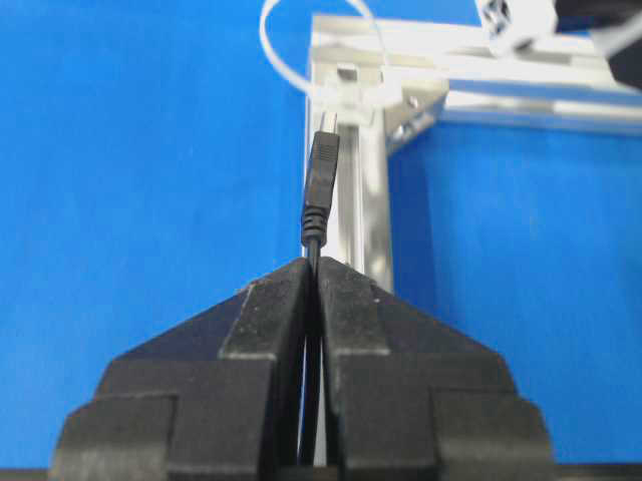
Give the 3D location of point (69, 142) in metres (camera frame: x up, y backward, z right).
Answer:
(0.044, -0.266, -0.101)

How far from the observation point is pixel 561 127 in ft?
0.97

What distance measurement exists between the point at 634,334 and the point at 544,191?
0.226 feet

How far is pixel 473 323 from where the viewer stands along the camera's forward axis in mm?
243

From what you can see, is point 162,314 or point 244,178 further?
point 244,178

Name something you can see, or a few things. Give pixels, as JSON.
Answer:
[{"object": "thin black wire", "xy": [321, 190]}]

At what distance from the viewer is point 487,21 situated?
160 mm

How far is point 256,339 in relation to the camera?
0.10m

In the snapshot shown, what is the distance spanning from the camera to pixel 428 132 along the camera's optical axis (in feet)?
0.95

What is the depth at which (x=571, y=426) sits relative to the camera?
22.7cm

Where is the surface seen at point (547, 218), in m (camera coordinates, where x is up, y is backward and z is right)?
(0.013, -0.272, 0.096)

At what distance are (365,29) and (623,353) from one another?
0.17 metres

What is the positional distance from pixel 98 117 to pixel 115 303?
0.09m

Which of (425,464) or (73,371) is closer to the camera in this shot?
(425,464)

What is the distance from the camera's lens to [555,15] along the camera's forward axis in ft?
0.49

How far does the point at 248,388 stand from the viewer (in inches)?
3.27

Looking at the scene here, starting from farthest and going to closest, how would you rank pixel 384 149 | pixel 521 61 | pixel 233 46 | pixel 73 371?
pixel 233 46 → pixel 521 61 → pixel 384 149 → pixel 73 371

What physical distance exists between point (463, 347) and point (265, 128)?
202mm
